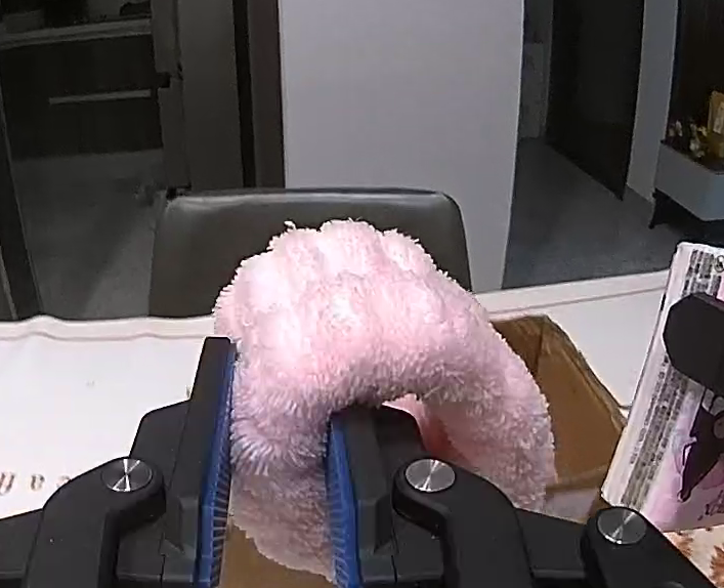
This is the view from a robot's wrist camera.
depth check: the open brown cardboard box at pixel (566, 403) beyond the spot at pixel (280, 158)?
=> nope
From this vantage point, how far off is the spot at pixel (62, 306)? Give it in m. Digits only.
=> 1.942
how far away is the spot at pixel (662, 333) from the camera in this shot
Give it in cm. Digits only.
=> 13.8
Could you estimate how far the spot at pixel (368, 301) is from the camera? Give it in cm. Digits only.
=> 10.9
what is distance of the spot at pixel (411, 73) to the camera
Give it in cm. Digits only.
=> 138.4
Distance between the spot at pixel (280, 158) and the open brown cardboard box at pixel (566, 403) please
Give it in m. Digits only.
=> 1.170
